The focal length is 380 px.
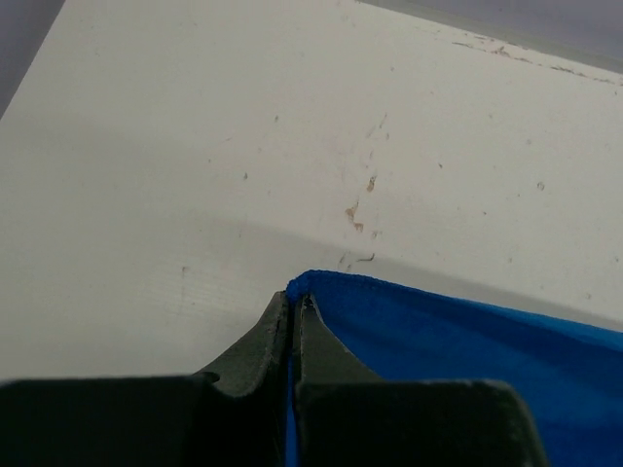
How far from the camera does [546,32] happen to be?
411 mm

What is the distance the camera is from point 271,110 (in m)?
0.336

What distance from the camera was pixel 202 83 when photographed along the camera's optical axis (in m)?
0.336

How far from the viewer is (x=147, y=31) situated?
0.344 m

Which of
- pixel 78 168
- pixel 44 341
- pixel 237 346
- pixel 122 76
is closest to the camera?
pixel 237 346

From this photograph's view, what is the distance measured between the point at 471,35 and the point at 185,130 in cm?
30.7

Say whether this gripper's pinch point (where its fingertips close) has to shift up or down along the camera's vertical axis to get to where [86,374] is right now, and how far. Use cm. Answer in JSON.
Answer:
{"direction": "down", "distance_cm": 7.0}

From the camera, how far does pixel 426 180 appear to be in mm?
335

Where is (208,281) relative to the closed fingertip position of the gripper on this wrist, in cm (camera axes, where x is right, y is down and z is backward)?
(-7.4, 1.0, -13.8)

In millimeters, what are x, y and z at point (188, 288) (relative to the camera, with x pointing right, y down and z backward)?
(-97, 39, -283)

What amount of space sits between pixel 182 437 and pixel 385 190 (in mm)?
310

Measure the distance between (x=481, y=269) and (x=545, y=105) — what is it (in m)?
0.194

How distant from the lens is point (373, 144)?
339 millimetres

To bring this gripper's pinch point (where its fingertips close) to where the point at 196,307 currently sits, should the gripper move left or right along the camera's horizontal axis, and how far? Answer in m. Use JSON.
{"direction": "left", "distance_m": 0.082}

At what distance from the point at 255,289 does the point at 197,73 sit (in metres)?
0.202

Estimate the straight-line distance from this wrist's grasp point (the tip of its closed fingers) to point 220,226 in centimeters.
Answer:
17.0

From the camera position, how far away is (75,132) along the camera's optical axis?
1.009ft

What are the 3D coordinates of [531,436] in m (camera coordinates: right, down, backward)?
(0.018, 0.017, -0.031)

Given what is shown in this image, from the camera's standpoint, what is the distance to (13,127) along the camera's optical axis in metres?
0.302

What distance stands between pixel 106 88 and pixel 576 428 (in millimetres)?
459

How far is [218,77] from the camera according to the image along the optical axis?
33.9 centimetres

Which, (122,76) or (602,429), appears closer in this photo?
(602,429)

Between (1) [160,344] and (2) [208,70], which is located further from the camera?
(2) [208,70]

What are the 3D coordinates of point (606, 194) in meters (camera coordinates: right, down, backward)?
(0.274, -0.040, -0.356)

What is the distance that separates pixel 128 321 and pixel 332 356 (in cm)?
23.5

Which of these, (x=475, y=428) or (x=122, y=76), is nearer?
(x=475, y=428)

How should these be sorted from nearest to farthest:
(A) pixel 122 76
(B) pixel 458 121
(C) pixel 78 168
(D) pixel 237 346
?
1. (D) pixel 237 346
2. (C) pixel 78 168
3. (A) pixel 122 76
4. (B) pixel 458 121
